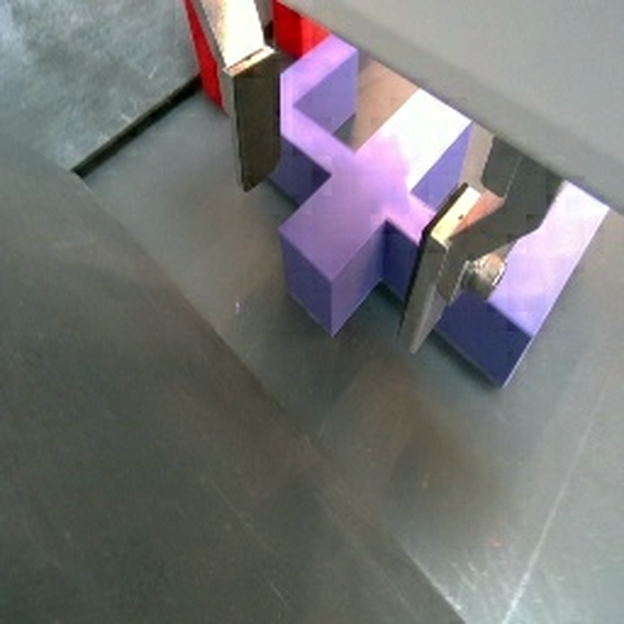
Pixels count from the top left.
Q1. Work out which of the point at (98, 508) and the point at (325, 544) is closer to the camera.
A: the point at (98, 508)
B: the point at (325, 544)
A1. A

Q2. Tell me the distance between the point at (325, 544) and the point at (98, 508).
A: 58 millimetres
B: 29 millimetres
C: 20 millimetres
D: 41 millimetres
A2. A

Q3. I want to know how far the point at (469, 223) is from the camera.
A: 53 millimetres
B: 97 millimetres
A3. B

Q4. What is the distance between the camera and the point at (466, 452)?
A: 33 millimetres
B: 69 millimetres
C: 142 millimetres
A4. C

Q5. The point at (115, 318) or the point at (181, 525), farther from camera?
A: the point at (181, 525)
B: the point at (115, 318)
A5. B

Q6. Determine whether the point at (581, 320) is positioned at a distance of less than 84 millimetres from the camera.
A: Yes
B: No
A6. B

Q7. The point at (181, 525) is how far from the point at (581, 320)?
A: 170 millimetres
B: 111 millimetres
C: 262 millimetres
A7. A

